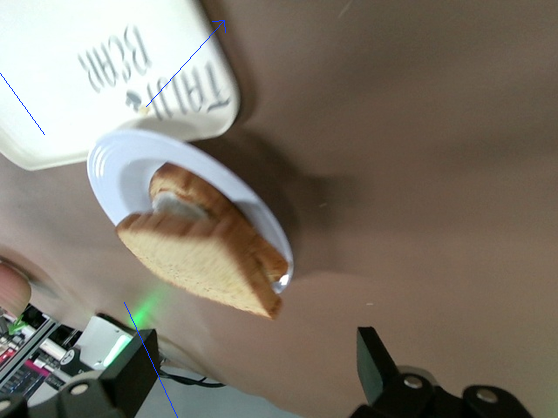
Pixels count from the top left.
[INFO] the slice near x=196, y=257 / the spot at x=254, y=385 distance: 23.7 inches
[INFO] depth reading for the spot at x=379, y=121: 8.1 inches
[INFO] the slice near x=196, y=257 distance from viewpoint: 10.2 inches
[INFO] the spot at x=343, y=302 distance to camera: 14.2 inches
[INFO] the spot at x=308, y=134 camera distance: 9.2 inches
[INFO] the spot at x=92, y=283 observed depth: 28.2 inches
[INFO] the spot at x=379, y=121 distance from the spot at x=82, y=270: 26.8 inches
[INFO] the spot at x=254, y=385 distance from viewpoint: 29.4 inches
